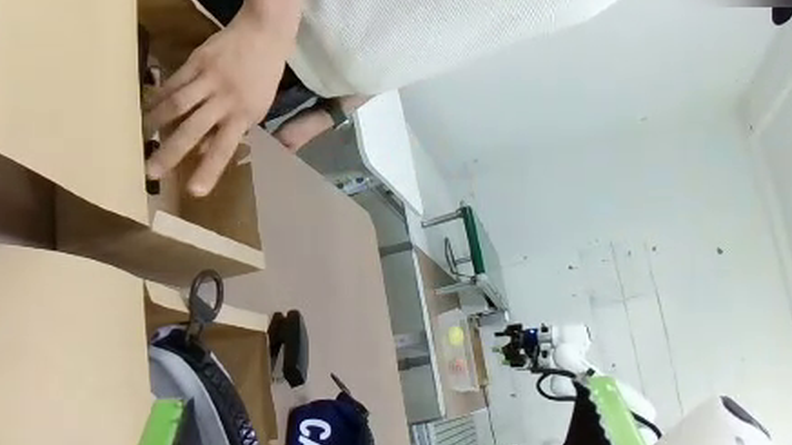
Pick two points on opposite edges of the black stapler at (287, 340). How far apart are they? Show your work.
Physical span ~ 8.9 cm
Opposite edges: (285, 313), (292, 387)
Span in the image = sqrt((292 - 285)**2 + (387 - 313)**2) = 74 px
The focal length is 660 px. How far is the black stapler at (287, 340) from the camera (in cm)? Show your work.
Distance = focal length * physical span / span in the image = 660 * 8.9 / 74 = 79.4 cm
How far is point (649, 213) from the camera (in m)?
3.621
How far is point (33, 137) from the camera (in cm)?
30.5
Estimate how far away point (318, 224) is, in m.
1.009
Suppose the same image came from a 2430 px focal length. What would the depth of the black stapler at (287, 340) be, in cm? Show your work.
Distance = focal length * physical span / span in the image = 2430 * 8.9 / 74 = 292.3 cm
